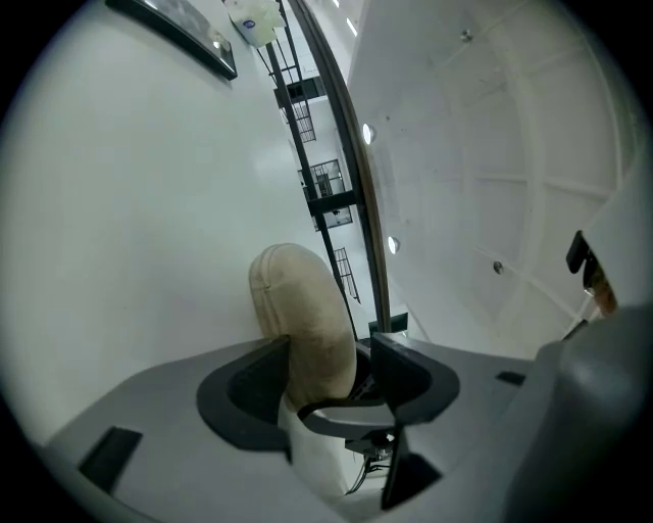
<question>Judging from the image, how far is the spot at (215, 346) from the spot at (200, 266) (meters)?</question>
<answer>0.043</answer>
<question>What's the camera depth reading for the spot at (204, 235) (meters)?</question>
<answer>0.072</answer>
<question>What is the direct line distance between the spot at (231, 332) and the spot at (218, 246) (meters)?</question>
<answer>0.052</answer>
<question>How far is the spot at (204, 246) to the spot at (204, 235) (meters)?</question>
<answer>0.007</answer>
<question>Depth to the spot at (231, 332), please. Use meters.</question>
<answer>0.076</answer>
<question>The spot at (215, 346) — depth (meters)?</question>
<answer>0.063</answer>
